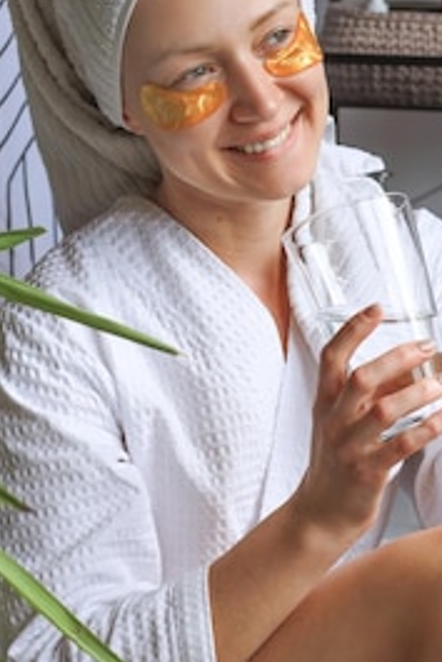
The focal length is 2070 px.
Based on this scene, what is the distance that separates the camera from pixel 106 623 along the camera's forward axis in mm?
1452

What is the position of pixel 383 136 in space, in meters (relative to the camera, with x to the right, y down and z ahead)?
(0.24, -0.29, 3.06)

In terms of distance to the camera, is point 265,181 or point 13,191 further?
point 13,191

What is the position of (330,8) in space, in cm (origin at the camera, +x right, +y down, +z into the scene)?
(14, -42, 266)

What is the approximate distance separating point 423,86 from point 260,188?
1073 millimetres

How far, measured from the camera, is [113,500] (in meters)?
1.52

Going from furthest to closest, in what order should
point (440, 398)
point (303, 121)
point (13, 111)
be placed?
point (13, 111)
point (303, 121)
point (440, 398)

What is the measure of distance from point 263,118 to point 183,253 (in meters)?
0.15

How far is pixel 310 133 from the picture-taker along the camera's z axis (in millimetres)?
1550

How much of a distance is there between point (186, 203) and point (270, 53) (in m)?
0.16

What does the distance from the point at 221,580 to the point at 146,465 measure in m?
0.19

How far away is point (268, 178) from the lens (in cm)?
153

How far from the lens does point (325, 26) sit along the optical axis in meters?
2.65

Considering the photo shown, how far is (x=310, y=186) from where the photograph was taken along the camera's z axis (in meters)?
1.62

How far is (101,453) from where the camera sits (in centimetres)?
152

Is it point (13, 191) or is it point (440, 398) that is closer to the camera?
point (440, 398)

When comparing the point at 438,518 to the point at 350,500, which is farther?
the point at 438,518

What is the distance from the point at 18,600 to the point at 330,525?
27 cm

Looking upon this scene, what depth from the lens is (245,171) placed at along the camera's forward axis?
153 centimetres

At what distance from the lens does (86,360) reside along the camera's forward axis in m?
1.54

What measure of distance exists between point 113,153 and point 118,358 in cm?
19

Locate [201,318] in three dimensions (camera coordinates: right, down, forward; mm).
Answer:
(-15, -10, 1588)

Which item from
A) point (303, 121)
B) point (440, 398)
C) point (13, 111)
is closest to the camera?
point (440, 398)
